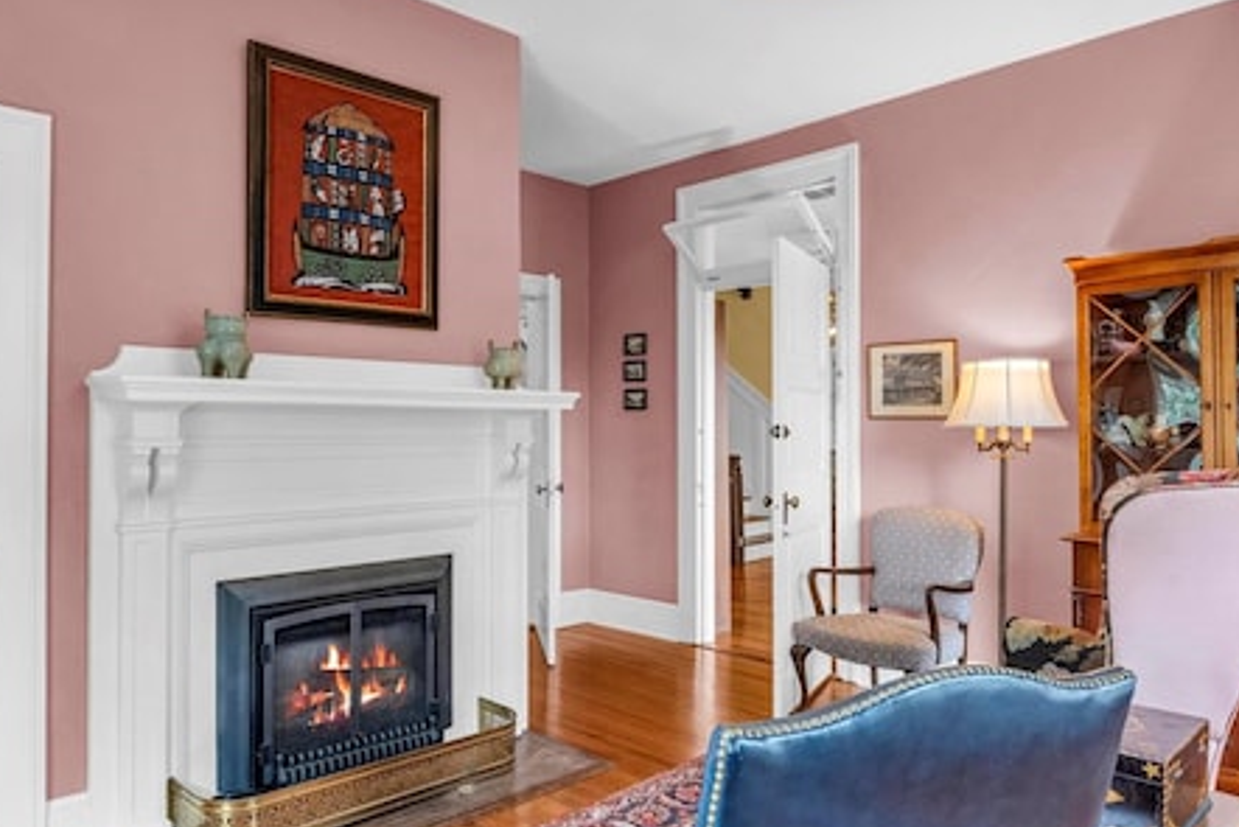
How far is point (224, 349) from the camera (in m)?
2.592
